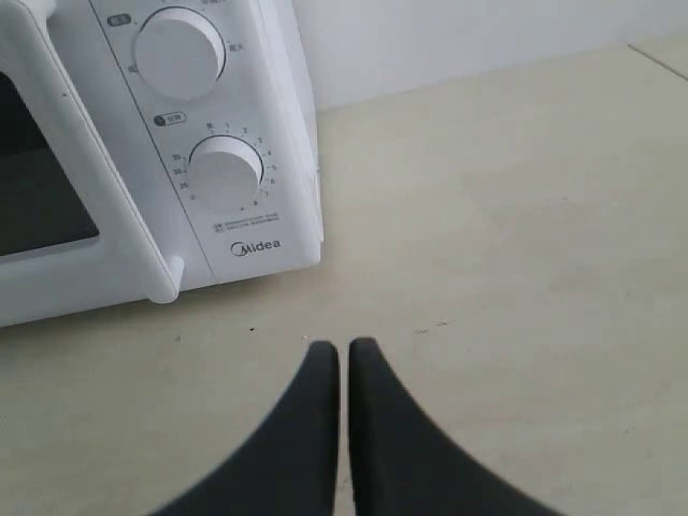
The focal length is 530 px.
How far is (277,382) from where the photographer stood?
0.33m

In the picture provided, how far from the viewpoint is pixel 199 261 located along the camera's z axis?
14.89 inches

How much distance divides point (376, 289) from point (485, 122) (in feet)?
0.84

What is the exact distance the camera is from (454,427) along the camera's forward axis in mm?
286

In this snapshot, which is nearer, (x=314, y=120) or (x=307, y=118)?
(x=307, y=118)

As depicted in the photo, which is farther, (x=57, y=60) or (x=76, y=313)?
(x=76, y=313)

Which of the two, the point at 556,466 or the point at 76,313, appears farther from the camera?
the point at 76,313

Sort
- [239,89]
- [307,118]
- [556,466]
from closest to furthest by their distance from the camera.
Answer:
[556,466], [239,89], [307,118]

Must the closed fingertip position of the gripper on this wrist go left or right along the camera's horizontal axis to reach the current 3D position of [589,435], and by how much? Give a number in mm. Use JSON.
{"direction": "right", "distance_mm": 122}

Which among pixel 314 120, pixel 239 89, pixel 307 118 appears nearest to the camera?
pixel 239 89

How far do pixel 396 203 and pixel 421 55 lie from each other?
0.22 metres

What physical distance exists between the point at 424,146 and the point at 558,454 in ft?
1.10

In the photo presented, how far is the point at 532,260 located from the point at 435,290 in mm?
72

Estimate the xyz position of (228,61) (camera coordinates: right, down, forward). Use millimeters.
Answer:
(-63, -96, 294)

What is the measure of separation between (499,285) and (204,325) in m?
0.21

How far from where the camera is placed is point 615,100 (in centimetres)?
52.8

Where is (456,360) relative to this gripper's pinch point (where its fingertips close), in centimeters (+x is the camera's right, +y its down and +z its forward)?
(6.7, 4.1, 20.0)

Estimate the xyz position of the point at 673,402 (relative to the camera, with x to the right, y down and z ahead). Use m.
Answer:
(0.169, 0.085, 0.273)

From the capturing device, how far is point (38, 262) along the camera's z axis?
14.93 inches

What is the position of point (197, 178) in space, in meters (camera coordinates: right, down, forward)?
(-0.089, -0.035, 0.324)

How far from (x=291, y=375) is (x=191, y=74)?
0.19m

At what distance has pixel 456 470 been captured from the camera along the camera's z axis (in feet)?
0.23

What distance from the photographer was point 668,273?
0.34m

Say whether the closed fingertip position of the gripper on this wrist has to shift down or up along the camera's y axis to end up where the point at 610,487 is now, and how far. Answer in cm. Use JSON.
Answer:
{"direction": "down", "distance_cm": 8.2}

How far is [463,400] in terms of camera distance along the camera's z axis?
29.7cm

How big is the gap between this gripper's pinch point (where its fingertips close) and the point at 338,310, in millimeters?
255

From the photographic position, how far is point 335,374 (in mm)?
101
